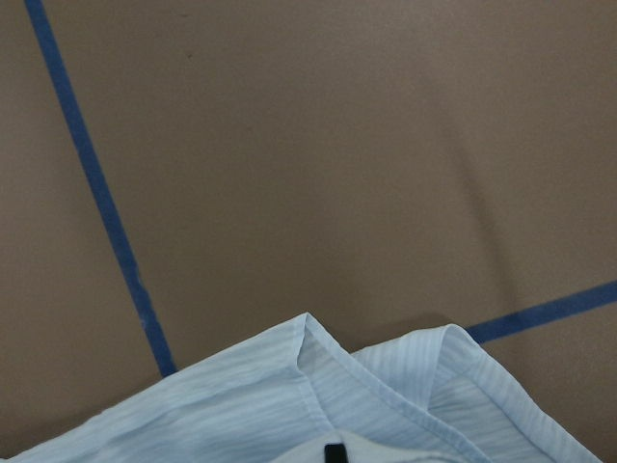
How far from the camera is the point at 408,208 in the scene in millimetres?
224

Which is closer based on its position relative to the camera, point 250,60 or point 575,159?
point 575,159

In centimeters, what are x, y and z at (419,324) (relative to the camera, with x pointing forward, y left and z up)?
(22.4, -5.5, -4.8)

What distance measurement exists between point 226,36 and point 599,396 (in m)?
0.26

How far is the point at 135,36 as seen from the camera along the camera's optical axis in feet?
0.79

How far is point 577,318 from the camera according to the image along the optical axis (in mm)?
213

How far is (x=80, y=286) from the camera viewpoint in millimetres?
249

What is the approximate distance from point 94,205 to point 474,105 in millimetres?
208

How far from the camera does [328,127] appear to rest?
22.9 centimetres

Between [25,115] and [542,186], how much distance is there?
0.28 m

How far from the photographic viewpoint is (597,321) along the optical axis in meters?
0.21

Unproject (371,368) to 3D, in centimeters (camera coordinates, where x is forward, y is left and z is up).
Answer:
(22.3, -3.1, -6.9)

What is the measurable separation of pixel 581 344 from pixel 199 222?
201 mm

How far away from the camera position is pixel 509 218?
21.6 cm

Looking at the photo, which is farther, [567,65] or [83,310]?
[83,310]

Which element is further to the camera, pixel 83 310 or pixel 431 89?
pixel 83 310

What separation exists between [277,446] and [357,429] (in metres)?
0.04

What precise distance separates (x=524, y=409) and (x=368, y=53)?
0.19 meters

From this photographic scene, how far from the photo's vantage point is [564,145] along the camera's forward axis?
212mm

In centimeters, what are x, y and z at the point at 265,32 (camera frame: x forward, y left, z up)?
(23.2, 2.3, 10.3)

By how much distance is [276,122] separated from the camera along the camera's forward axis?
23.3 cm
